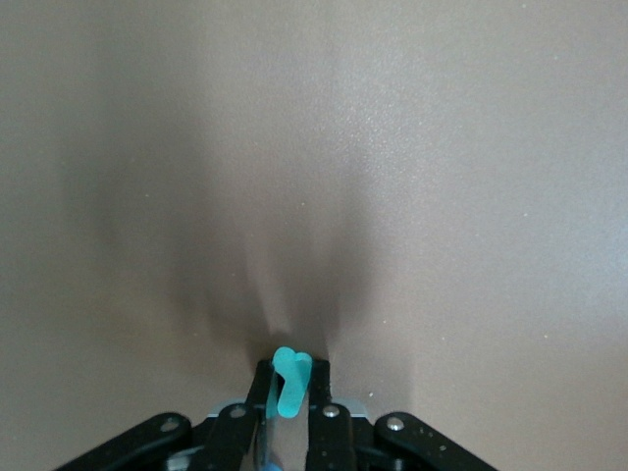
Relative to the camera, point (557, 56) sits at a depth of 14.1 cm.
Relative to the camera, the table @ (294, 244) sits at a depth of 15.2 cm.
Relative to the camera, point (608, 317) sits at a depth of 15.6 cm.
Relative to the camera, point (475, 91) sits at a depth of 14.3 cm.
